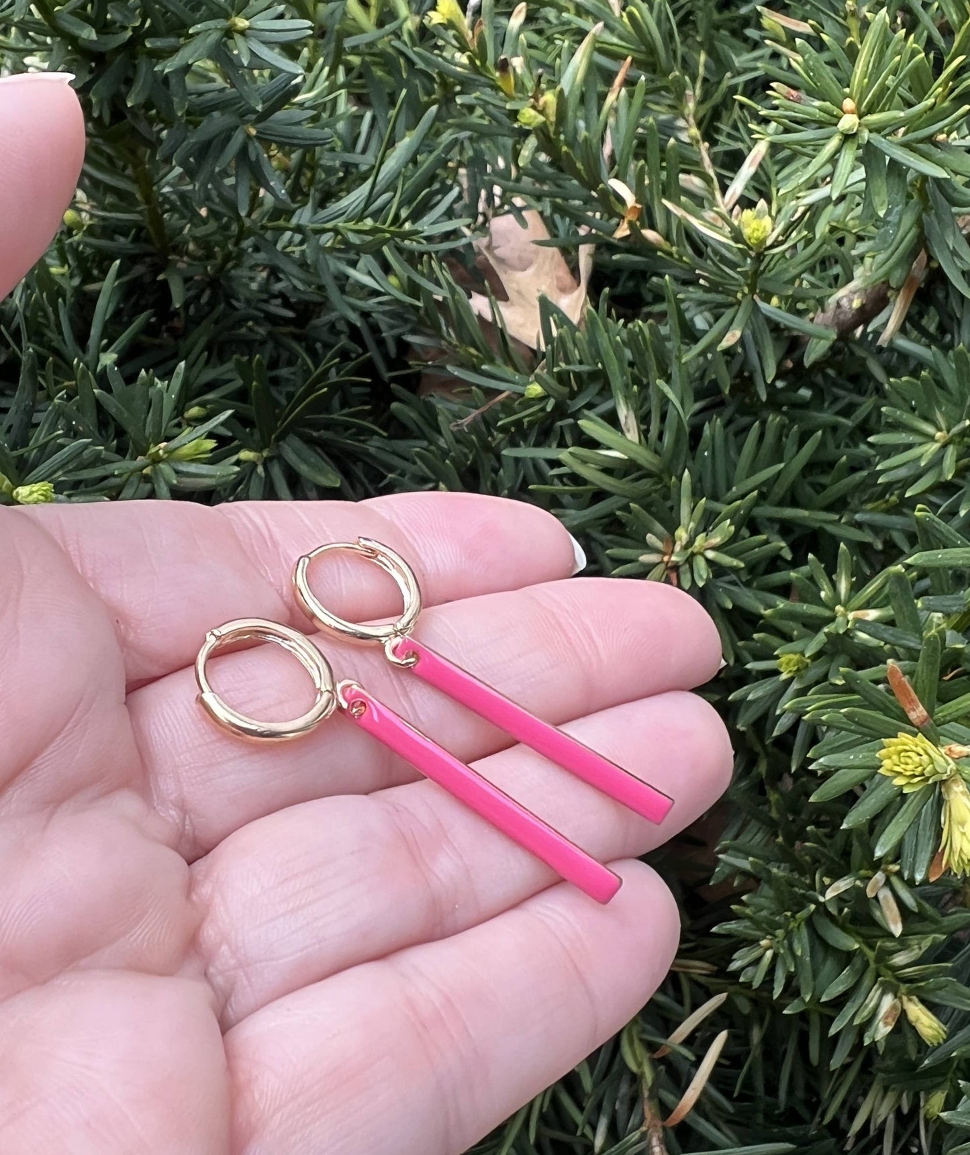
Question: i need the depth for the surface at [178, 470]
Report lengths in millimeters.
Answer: 159 mm or so.

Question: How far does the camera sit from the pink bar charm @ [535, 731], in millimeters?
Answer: That's 161 mm.

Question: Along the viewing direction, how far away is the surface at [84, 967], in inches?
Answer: Maybe 5.3 in.

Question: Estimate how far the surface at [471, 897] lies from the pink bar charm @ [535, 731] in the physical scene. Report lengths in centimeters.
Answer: Just about 1.8 cm.

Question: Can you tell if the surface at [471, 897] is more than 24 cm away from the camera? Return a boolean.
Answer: False

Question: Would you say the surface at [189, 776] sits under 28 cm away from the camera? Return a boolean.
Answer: True

